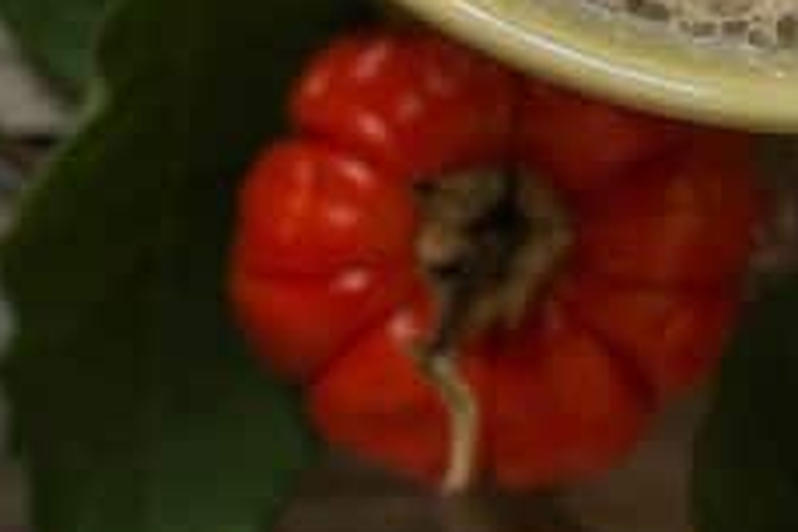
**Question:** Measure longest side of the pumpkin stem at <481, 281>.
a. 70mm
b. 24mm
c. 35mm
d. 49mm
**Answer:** b. 24mm

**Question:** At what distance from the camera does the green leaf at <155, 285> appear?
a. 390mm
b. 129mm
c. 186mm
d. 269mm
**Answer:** a. 390mm

